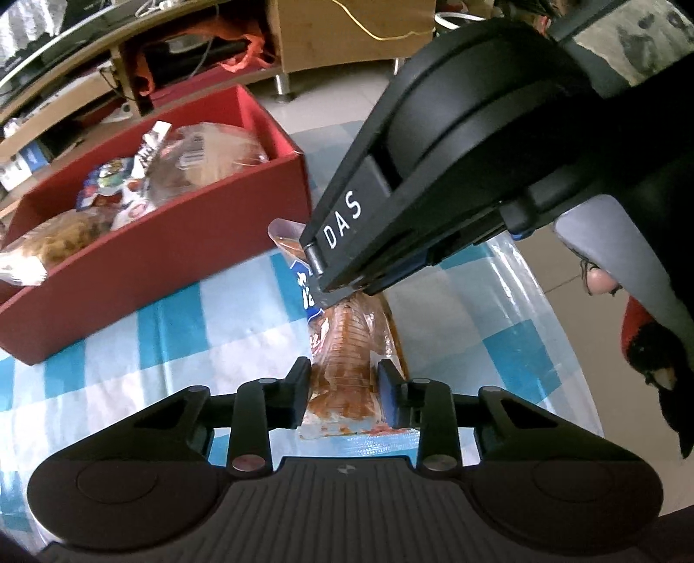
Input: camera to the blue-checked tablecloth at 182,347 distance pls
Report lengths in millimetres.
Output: approximately 193 mm
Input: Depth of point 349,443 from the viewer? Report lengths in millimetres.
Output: approximately 167 mm
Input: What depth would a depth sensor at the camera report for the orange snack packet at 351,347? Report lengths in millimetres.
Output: approximately 146 mm
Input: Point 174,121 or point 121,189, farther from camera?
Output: point 174,121
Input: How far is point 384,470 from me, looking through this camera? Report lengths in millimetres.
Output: approximately 58 mm
